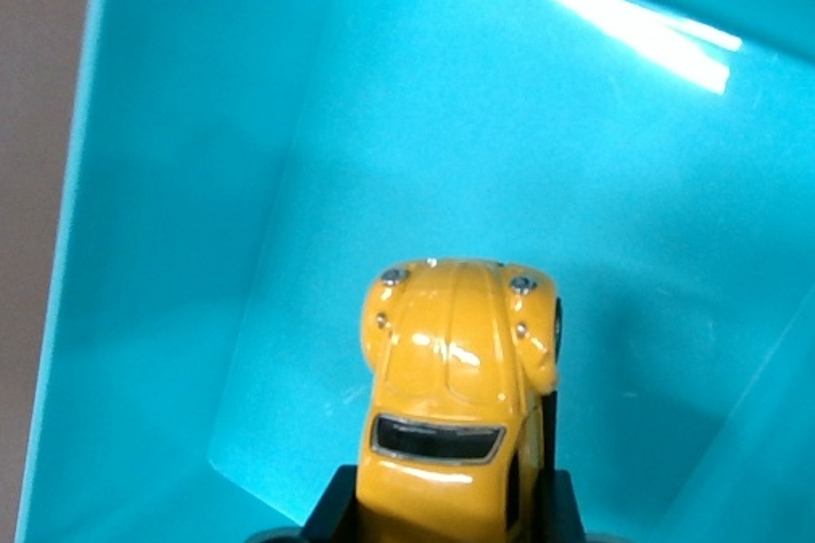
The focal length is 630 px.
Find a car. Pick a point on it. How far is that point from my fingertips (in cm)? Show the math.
Where the fingertips would meet: pixel (452, 525), depth ≈ 16.4 cm
Car: pixel (455, 427), depth ≈ 13.6 cm
Ahead = object depth - fingertip depth = 13.6 - 16.4 = -2.8 cm
Right of the fingertips ≈ 0.2 cm
Down from the fingertips ≈ -3.2 cm
Straight-line distance = √(ahead² + right² + down²) = √((-2.8)² + 0.2² + (-3.2)²) = 4.3 cm
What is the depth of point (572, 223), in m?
0.254
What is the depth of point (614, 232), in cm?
24.9
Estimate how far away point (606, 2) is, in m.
0.229
